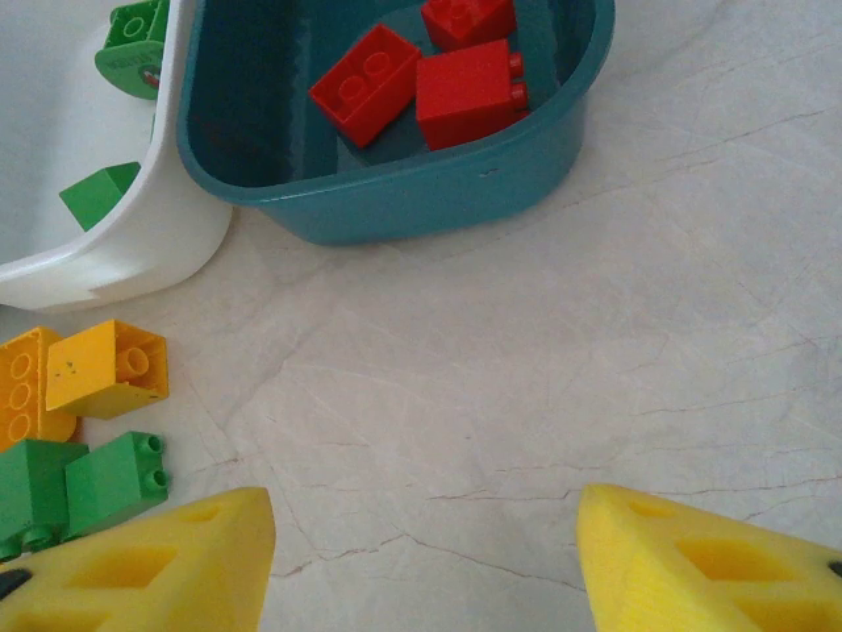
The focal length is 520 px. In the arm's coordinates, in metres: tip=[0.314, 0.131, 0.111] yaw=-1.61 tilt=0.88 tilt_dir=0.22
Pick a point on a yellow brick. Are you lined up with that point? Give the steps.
Yellow brick: pixel (112, 368)
Spot straight below the gripper: (507, 517)
Gap right in the picture ≈ -0.160 m
Gap up in the picture ≈ 0.061 m
Picture right, in the arm's axes = (cos(yaw), sin(yaw)) = (cos(-1.61), sin(-1.61)) = (-0.039, -0.999)
Picture up, in the arm's axes = (-sin(yaw), cos(yaw)) = (0.999, -0.039)
Move = gap right × picture right + gap up × picture up = -0.160 × (-0.039, -0.999) + 0.061 × (0.999, -0.039) = (0.067, 0.157) m
Target = tip + move = (0.314, 0.131) + (0.067, 0.157) = (0.381, 0.288) m
Length of the move = √(0.067² + 0.157²) = 0.171 m
Lined up (within 0.02 m)? 0.171 ≥ 0.02, so no
